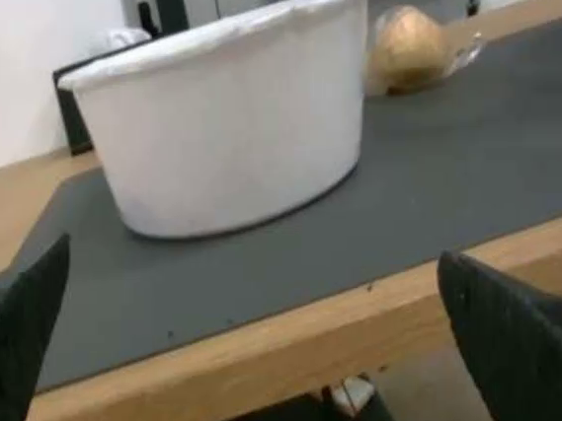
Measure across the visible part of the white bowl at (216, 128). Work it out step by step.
True size ≈ 17.6 cm
Endpoints: (103, 165), (362, 81)
Apparent size = √((362 − 103)² + (165 − 81)²) = 272 px
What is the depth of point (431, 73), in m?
0.476
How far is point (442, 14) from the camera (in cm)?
306.5
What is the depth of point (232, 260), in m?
0.275
